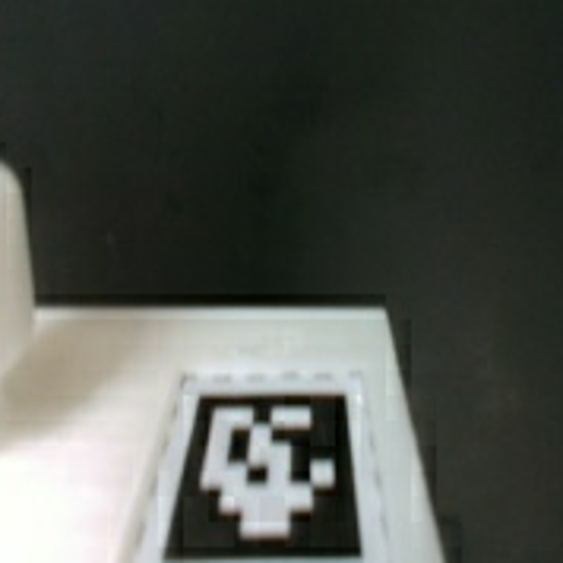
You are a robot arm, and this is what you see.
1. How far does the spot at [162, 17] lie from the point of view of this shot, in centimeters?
In camera coordinates, the spot at [162, 17] has a depth of 11.6 cm.
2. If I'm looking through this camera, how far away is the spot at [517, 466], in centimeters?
Seen from the camera, the spot at [517, 466] lies at a depth of 13.7 cm.
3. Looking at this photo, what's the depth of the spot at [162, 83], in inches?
The distance between the lens and the spot at [162, 83] is 4.7 in.
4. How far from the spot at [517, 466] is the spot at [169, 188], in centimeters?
The spot at [169, 188] and the spot at [517, 466] are 10.4 cm apart.
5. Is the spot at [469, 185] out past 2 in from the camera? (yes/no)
yes
